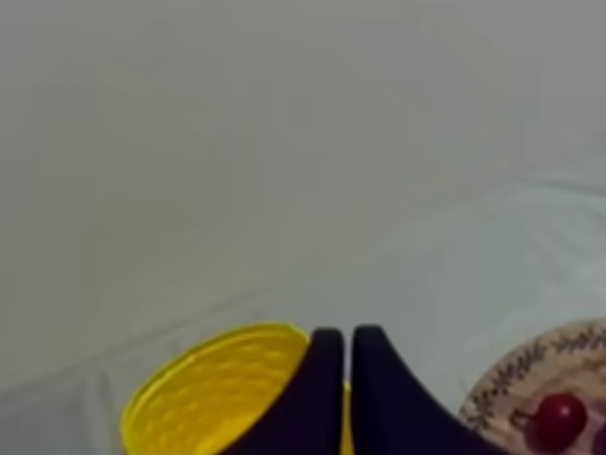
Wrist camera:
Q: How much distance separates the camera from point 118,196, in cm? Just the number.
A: 64.1
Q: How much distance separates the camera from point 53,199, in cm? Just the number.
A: 61.5
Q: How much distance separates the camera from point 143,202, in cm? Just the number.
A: 65.6
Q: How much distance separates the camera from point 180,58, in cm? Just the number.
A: 58.7
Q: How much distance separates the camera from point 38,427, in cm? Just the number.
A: 66.4
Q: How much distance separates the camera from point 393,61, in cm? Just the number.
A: 67.4
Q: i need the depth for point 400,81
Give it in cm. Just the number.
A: 69.1
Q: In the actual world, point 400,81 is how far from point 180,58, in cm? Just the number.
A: 25.6
